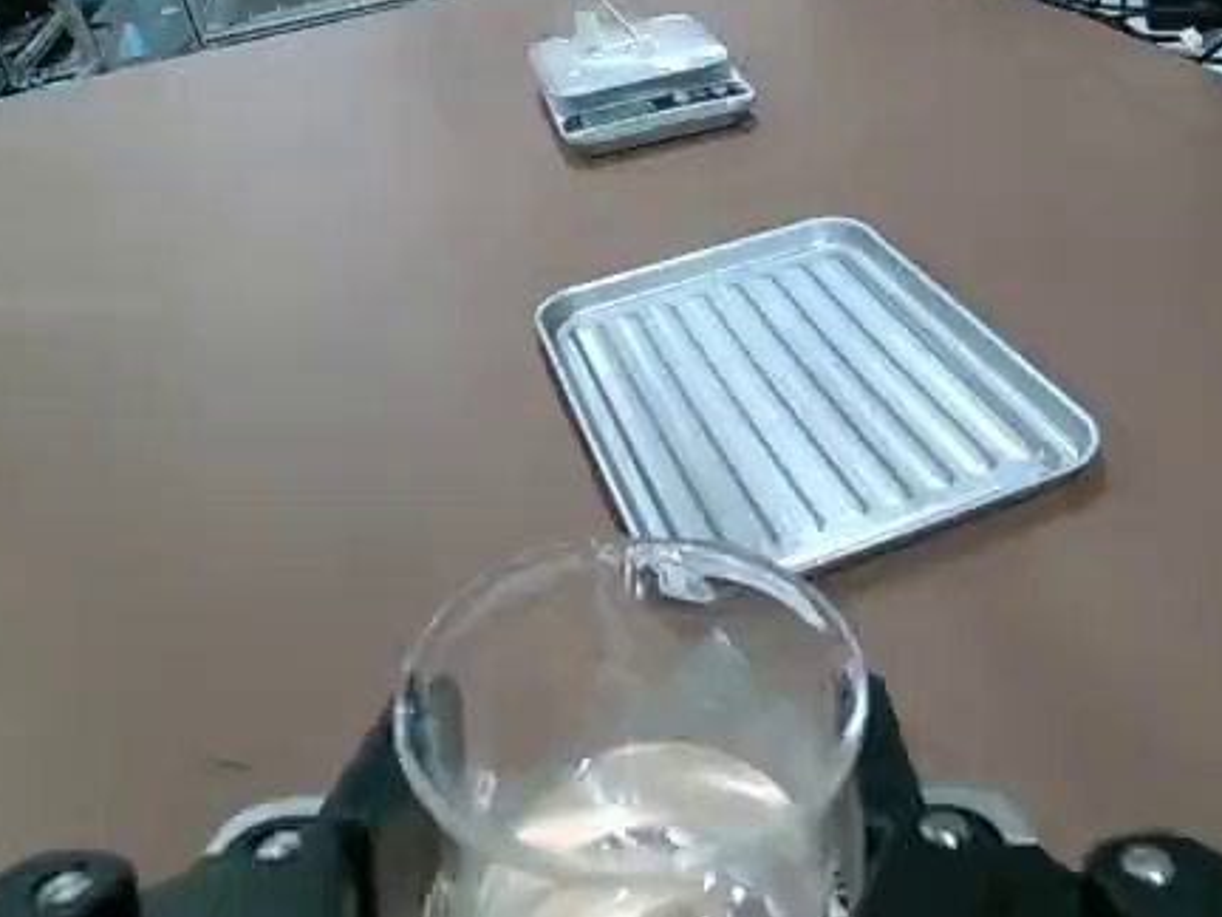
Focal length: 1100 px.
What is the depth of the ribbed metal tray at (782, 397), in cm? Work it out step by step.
True size ~ 19.5 cm
Edge pixels: (599, 460), (988, 330)
Size in the image = sqrt((988 - 599)**2 + (460 - 330)**2) = 410 px
Depth = focal length * true size / size in the image = 1100 * 19.5 / 410 = 52.3 cm
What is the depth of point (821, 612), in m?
0.158
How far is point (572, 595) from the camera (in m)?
0.169
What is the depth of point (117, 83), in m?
1.164
